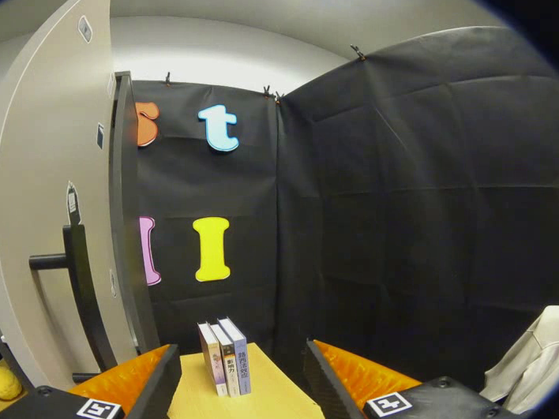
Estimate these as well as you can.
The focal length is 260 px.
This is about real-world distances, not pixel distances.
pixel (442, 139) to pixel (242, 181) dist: 78.7 centimetres
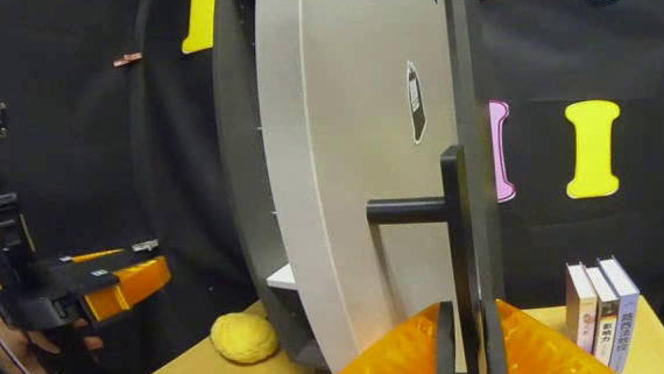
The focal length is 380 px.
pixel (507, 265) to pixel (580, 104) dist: 52.6 centimetres
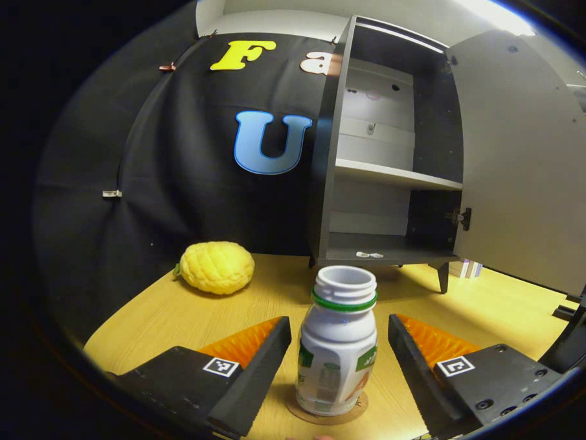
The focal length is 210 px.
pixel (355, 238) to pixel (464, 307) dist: 39.8 centimetres
